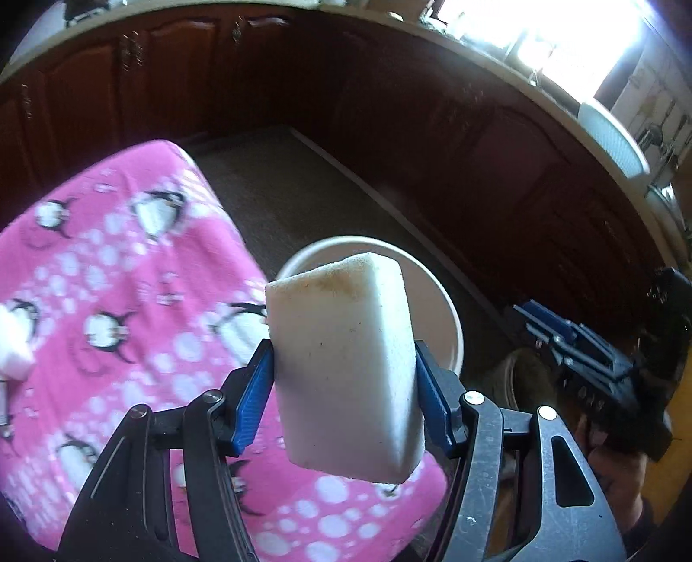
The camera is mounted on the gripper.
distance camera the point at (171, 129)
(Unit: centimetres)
Looks like 81.0 cm.
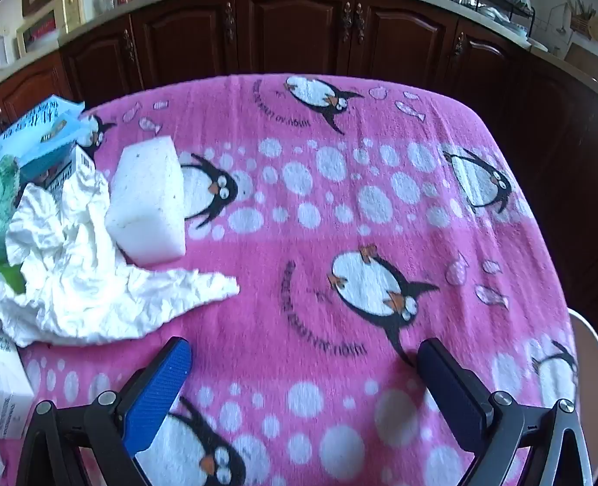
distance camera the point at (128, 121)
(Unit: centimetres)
Looks like 16.8 cm.
